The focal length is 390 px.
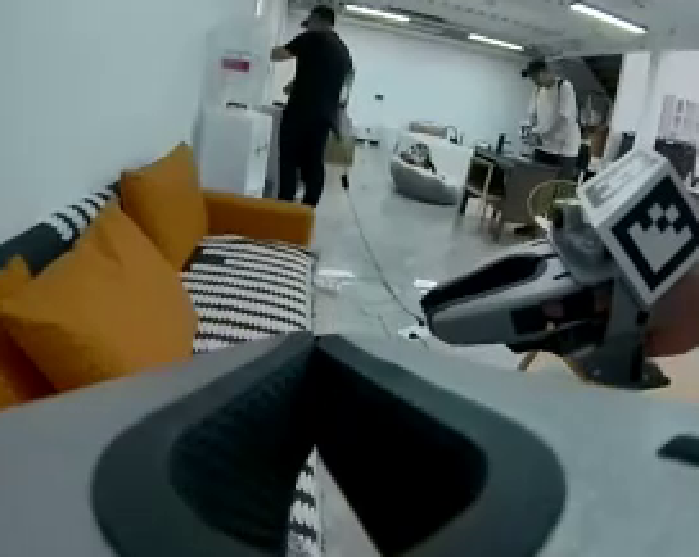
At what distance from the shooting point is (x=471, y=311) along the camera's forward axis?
0.921 ft

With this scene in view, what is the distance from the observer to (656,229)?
0.688 feet

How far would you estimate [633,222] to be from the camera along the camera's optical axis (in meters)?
0.21

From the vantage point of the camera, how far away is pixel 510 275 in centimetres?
30.6

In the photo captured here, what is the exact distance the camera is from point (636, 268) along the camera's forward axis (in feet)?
0.71

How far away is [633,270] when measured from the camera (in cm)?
21.8

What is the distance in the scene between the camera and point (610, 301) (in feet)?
0.82

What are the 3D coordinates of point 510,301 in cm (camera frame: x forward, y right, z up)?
(27.3, 11.2, -2.0)

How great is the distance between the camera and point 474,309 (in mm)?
281

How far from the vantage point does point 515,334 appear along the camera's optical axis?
0.931ft

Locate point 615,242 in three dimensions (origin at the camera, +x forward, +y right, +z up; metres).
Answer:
(0.218, 0.162, 0.013)
